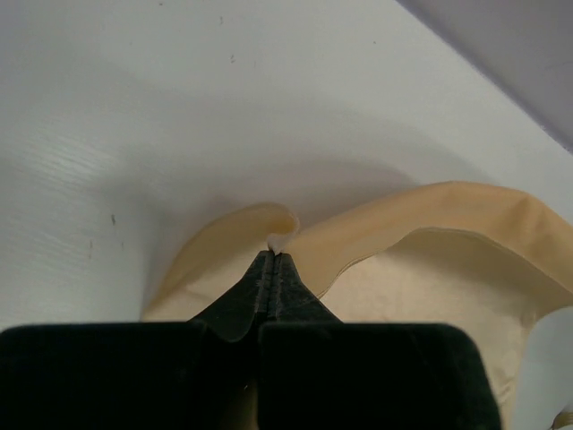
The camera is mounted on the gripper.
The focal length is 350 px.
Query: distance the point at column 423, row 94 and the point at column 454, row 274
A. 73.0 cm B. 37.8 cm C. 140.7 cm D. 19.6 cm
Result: D.
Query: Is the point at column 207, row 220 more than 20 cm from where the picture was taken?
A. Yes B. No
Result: A.
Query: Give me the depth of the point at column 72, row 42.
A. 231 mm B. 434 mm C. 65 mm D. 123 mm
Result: A.
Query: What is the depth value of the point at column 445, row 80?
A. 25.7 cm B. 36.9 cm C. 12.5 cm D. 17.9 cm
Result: B.
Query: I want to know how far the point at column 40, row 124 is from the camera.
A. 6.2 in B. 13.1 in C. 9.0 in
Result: C.
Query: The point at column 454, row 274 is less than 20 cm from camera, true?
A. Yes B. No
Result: B.
